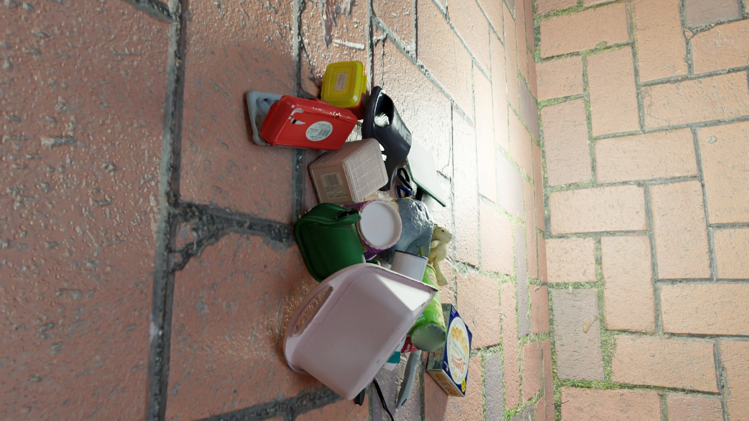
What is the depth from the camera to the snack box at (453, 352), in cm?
136.9
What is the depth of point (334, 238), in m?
0.81
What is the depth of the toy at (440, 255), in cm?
132.1
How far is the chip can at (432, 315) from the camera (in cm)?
110.6
